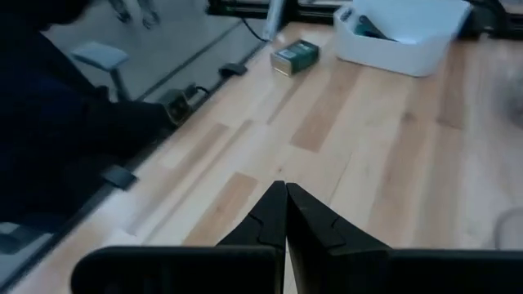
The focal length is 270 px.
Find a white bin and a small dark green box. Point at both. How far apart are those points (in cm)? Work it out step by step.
White bin: at (422, 23), depth ≈ 49.8 cm
Small dark green box: at (291, 60), depth ≈ 49.3 cm
Difference across the image ≈ 25.9 cm
Depth difference = 49.8 - 49.3 = 0.5 cm
Straight-line distance = √(difference across the image² + depth difference²) = √(25.9² + 0.5²) = 25.9 cm
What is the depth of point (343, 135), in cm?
38.6
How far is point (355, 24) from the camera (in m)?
0.550
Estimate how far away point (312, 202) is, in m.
0.084
